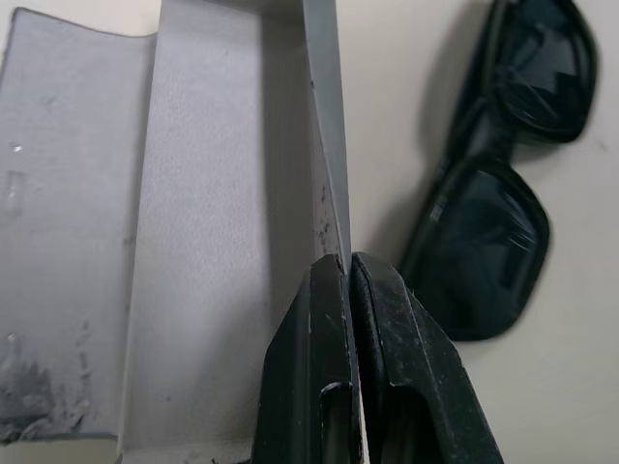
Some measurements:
Which one is more in the foreground, the spot at (x=578, y=59) or the spot at (x=331, y=269)? Format: JSON
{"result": "spot at (x=331, y=269)"}
The spot at (x=243, y=315) and the spot at (x=206, y=43): which one is nearer to the camera? Format: JSON
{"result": "spot at (x=243, y=315)"}
How far is the spot at (x=483, y=303) from where the picture was taken (cm)? Format: JSON
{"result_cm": 13.0}
